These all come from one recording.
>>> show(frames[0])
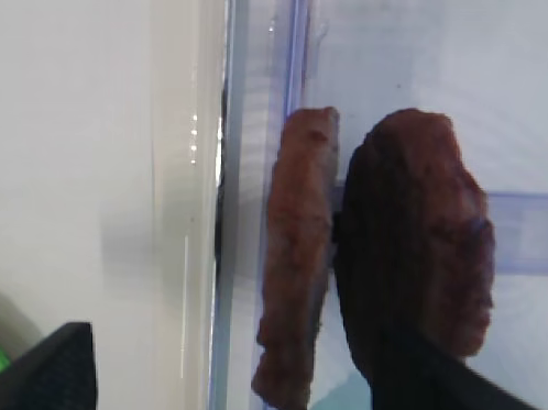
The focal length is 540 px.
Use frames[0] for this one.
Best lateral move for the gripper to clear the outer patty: left.
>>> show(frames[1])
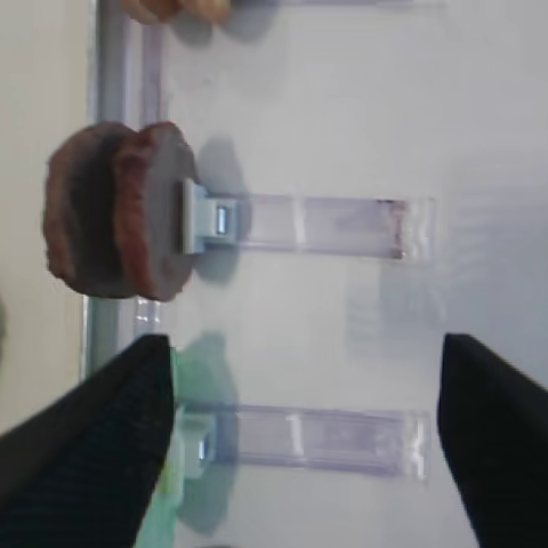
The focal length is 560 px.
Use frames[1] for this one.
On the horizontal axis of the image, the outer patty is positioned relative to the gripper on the left.
